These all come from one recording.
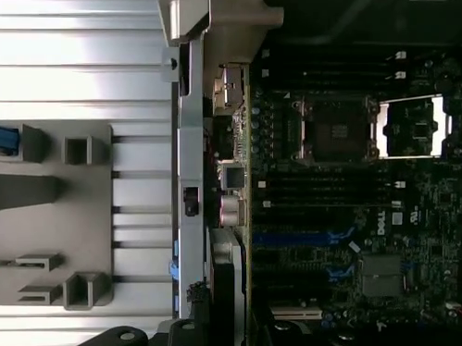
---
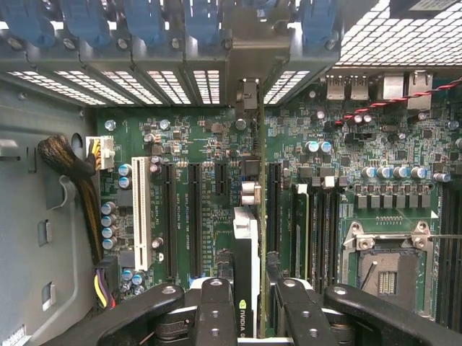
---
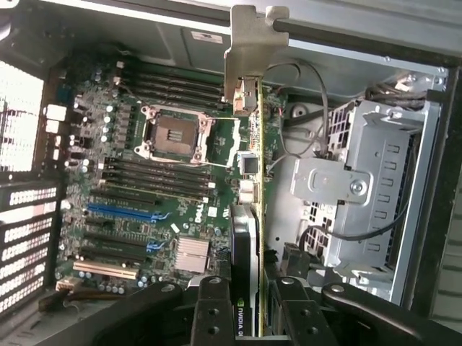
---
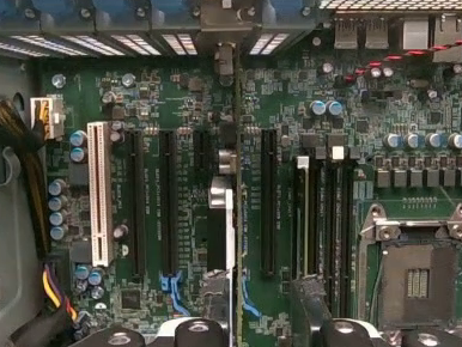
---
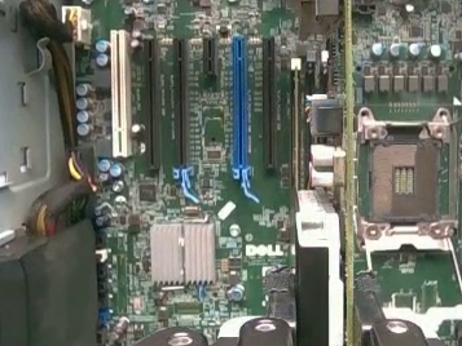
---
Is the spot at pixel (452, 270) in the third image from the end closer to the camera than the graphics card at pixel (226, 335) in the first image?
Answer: no
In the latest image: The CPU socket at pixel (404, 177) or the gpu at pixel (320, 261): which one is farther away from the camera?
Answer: CPU socket
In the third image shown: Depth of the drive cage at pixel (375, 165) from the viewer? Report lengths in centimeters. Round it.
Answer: 32
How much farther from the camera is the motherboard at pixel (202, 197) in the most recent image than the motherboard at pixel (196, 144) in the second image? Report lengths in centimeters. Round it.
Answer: 15
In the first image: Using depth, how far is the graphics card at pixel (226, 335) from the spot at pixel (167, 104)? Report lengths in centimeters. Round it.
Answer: 31
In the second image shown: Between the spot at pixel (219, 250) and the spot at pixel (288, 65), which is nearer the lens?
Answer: spot at pixel (288, 65)
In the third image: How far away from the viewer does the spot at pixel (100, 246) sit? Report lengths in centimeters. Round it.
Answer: 39
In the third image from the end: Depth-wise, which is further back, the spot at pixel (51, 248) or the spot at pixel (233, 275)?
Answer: spot at pixel (51, 248)
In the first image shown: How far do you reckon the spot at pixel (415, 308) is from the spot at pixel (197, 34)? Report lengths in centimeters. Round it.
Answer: 37
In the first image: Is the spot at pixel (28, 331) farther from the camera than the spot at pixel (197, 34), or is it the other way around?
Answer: spot at pixel (28, 331)
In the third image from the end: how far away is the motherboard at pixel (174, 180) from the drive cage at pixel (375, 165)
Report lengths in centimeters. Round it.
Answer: 25
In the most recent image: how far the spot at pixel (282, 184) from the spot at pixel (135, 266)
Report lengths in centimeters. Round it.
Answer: 12
